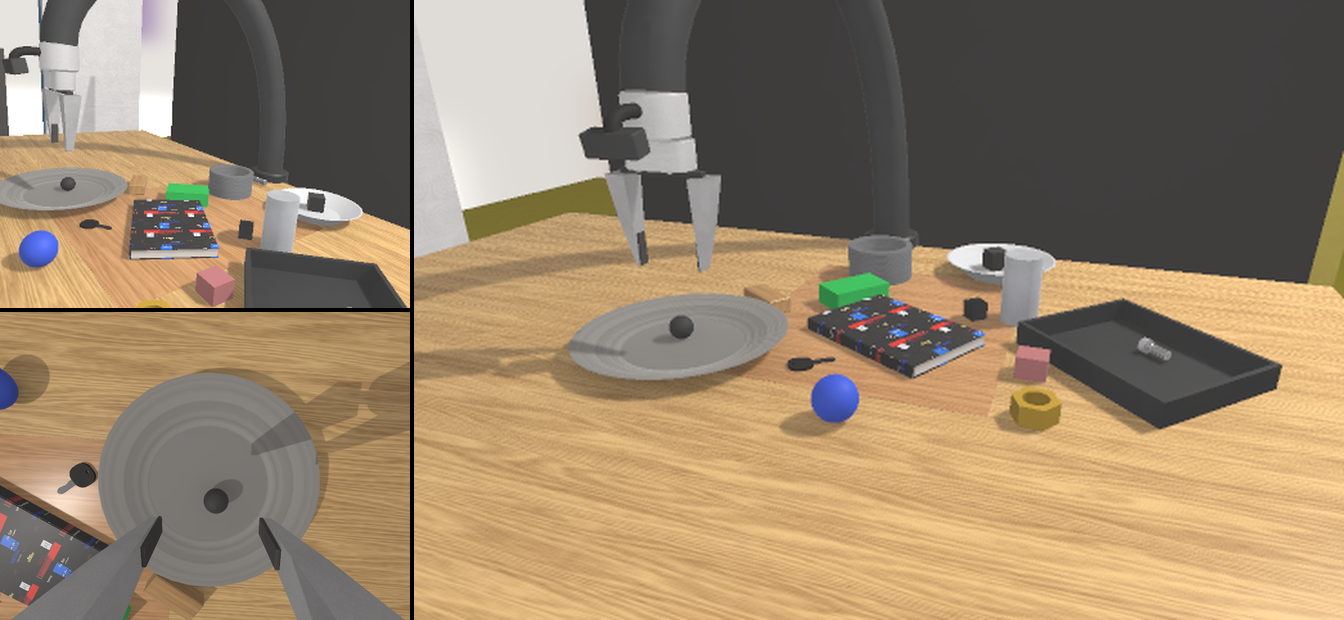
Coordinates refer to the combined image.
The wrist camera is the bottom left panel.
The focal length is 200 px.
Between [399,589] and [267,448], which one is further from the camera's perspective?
[399,589]

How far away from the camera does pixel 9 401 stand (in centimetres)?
18.9

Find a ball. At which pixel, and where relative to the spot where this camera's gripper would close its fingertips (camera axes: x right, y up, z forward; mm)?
(216, 500), offset (8, 5, 63)

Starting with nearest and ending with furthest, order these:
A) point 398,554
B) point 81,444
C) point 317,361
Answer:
point 317,361 → point 81,444 → point 398,554

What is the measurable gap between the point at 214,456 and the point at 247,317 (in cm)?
13.8

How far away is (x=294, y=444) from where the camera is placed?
0.197 meters

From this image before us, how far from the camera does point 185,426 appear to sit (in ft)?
0.674

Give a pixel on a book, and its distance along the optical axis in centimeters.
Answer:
(38, 548), 22.7 centimeters

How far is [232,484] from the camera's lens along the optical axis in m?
0.218

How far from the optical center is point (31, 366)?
20.2cm

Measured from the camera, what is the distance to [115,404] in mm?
208

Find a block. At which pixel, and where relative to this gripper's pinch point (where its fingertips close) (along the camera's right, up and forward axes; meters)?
(175,595), offset (-0.039, -0.113, 0.098)

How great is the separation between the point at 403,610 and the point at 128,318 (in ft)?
1.544

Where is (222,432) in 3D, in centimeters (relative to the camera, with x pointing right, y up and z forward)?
(1.9, 3.6, 20.7)

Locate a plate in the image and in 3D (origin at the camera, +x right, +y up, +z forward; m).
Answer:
(200, 456), at (-0.005, 0.011, 0.213)

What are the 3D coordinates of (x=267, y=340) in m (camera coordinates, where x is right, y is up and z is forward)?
(0.061, 0.124, 0.193)

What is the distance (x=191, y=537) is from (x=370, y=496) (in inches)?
8.28

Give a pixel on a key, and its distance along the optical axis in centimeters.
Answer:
[80,477], 22.1 centimeters

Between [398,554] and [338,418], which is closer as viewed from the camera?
[338,418]

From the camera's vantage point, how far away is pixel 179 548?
0.229 meters

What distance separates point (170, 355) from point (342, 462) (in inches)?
8.49

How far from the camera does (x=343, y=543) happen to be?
0.235 metres
